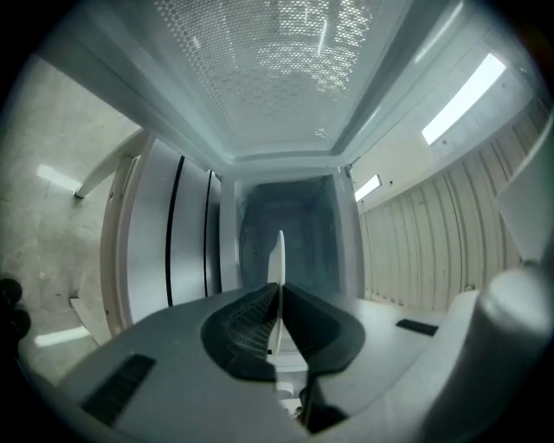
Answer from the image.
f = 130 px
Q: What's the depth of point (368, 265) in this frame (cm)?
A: Around 195.2 centimetres.
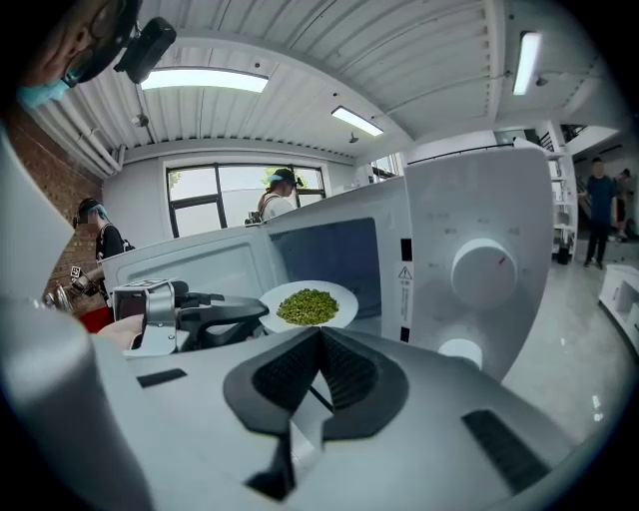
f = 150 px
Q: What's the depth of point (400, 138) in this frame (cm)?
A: Around 212.7 centimetres.
